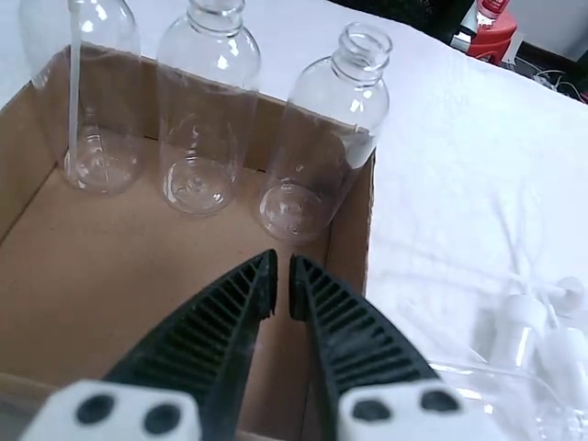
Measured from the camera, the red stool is 141.2 cm away.
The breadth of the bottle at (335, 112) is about 4.3 cm.
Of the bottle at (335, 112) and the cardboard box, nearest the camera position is the bottle.
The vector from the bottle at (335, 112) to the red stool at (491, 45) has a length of 150.4 cm.
